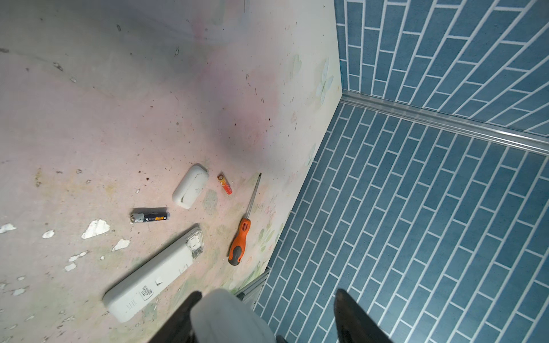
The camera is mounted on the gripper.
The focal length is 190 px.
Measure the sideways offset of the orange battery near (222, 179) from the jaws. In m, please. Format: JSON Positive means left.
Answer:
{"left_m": 0.067}
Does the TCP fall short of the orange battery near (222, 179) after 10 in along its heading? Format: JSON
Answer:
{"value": false}
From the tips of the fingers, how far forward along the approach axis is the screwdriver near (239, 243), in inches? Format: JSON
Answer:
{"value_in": 10.4}
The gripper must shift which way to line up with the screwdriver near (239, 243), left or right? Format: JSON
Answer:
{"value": "left"}
